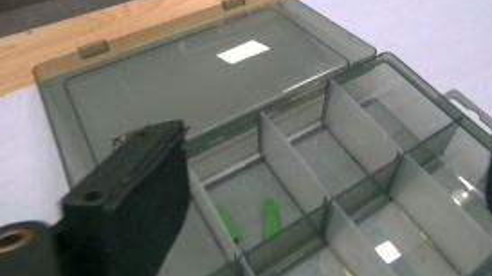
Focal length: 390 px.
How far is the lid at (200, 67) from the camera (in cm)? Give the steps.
Physical size ≈ 20.0 cm
Edge pixels: (53, 125), (326, 18)
Apparent size = √((326 − 53)² + (125 − 18)²) = 293 px
Depth = focal length × physical size ÷ apparent size = 390 × 20.0 ÷ 293 = 26.6 cm
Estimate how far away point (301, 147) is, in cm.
24.9
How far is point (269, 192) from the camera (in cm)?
22.8
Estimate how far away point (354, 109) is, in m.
0.223
